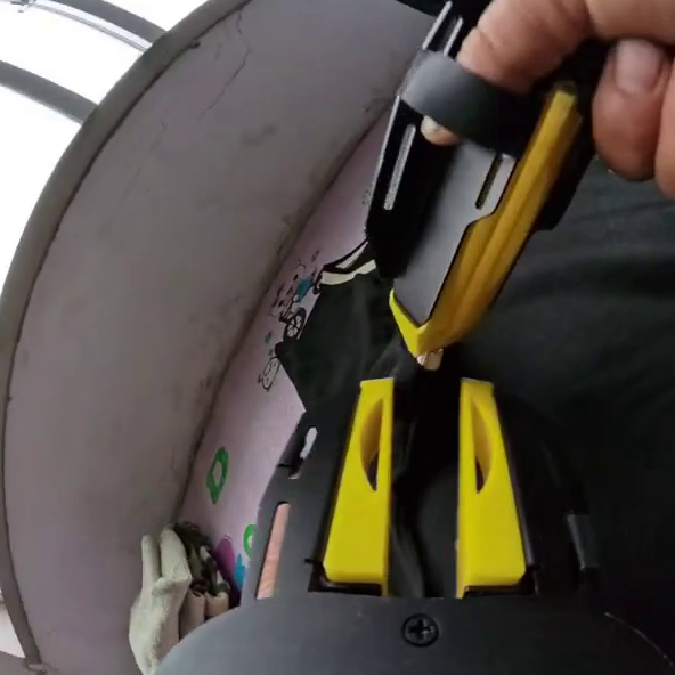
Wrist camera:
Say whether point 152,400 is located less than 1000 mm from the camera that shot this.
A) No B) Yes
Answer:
B) Yes
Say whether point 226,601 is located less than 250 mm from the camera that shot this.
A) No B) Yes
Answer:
A) No
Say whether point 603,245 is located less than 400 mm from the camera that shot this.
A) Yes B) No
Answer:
A) Yes
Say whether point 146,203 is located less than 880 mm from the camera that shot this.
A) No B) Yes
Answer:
B) Yes
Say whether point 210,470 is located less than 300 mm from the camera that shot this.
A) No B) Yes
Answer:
A) No
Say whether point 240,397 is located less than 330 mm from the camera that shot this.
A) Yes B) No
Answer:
B) No
